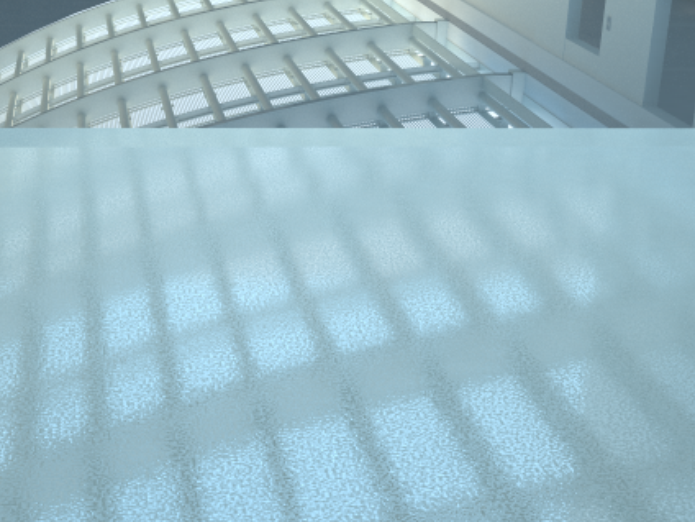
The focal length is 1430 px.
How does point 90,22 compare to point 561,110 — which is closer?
point 561,110

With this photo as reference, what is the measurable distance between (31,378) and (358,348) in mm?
999

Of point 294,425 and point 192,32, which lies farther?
point 192,32

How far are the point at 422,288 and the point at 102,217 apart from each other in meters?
1.40

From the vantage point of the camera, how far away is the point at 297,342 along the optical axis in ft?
14.5

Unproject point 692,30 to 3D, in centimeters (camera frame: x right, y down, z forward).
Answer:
(258, -170, 1109)

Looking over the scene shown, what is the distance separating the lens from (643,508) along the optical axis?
3.47 metres

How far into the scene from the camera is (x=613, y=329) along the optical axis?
4.66 meters

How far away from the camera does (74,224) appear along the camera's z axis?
5501mm

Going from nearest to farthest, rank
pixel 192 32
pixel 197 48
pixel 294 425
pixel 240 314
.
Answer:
pixel 294 425
pixel 240 314
pixel 197 48
pixel 192 32

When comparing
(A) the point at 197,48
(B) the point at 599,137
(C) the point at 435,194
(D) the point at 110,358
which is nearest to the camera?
(D) the point at 110,358

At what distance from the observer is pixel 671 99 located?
336 inches

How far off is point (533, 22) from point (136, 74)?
377cm

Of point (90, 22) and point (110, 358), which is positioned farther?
point (90, 22)

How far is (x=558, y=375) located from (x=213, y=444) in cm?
114

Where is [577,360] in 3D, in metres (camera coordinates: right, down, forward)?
(0.70, 0.31, 4.38)

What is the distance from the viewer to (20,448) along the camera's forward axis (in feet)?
11.8

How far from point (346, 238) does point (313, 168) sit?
3.50ft

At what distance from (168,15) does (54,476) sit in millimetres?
7726

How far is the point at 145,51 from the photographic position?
9338mm

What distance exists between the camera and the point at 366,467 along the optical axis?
142 inches

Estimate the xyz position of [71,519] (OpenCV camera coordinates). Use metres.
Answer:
(-0.64, 0.60, 3.26)

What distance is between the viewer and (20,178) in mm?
6106
